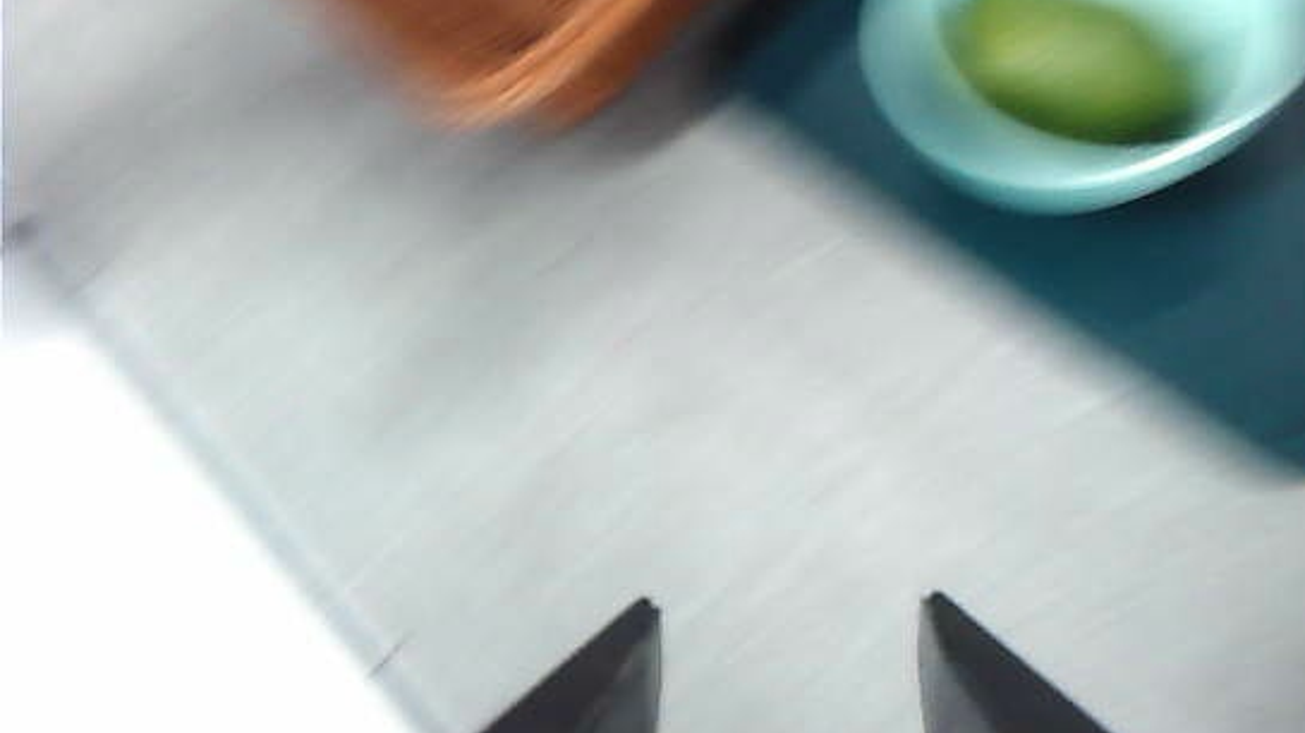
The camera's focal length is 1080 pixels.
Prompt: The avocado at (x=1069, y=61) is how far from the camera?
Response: about 333 mm

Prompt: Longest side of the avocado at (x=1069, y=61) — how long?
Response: about 86 mm

